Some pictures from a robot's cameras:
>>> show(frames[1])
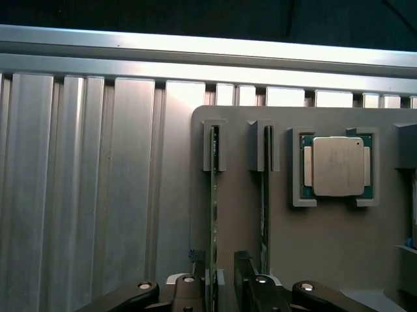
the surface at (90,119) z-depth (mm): 200
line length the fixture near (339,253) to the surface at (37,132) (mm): 251
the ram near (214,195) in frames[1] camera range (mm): 177
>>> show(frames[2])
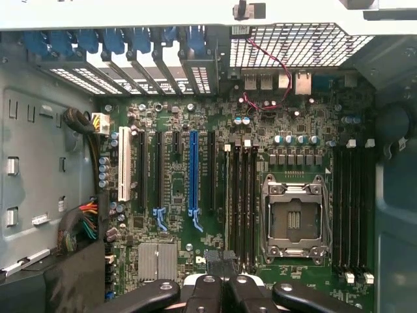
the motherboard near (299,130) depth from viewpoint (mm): 298
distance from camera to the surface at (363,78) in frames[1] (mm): 208
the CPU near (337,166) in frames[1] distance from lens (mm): 182
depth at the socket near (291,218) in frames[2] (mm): 296
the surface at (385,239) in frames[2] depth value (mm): 275
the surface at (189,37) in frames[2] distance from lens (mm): 182
